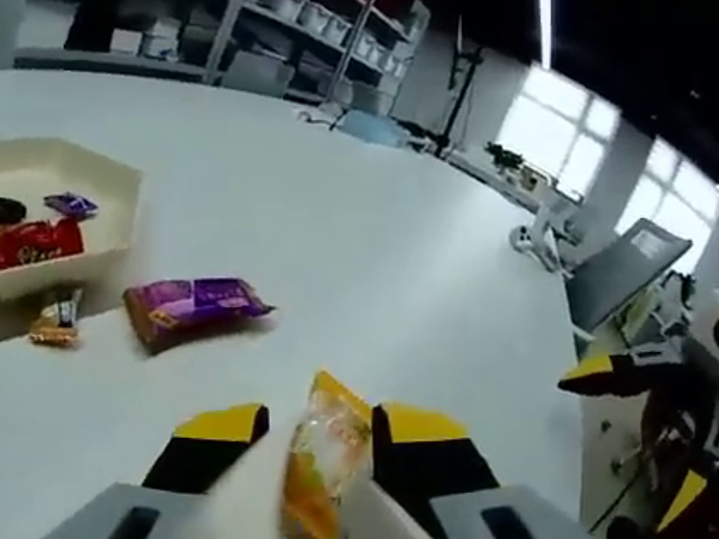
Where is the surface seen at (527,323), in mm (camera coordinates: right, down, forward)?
(202, 66, 399)

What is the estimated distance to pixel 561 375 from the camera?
0.327 meters

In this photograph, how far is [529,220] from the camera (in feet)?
4.112

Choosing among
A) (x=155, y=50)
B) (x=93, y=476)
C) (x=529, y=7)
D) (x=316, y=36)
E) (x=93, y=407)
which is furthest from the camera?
(x=529, y=7)

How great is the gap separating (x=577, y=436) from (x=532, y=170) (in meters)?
3.653

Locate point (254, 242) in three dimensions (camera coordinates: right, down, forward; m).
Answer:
(-0.088, -0.022, 0.297)

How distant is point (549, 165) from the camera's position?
4.592 meters

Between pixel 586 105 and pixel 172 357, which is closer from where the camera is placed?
pixel 172 357

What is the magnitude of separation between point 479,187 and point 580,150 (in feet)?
14.010

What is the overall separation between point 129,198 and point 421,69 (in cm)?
540.8

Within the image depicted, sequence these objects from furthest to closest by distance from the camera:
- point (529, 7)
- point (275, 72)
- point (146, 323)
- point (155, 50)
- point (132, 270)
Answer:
point (529, 7), point (275, 72), point (155, 50), point (132, 270), point (146, 323)

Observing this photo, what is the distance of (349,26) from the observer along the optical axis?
2832 mm

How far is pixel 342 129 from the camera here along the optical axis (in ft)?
3.673

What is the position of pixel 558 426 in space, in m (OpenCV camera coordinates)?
(0.168, 0.131, 0.249)

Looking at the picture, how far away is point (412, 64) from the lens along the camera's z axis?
4.672m

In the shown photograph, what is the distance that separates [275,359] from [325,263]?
13.5cm

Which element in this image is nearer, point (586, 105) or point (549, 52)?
point (549, 52)

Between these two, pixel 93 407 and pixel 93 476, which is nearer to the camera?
pixel 93 476

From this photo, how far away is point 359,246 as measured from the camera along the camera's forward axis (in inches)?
15.04

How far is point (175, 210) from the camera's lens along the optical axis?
0.285 meters

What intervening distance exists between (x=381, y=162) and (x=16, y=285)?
2.860 feet

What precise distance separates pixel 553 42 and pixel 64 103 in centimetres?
524.1

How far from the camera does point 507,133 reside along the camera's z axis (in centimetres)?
472.2
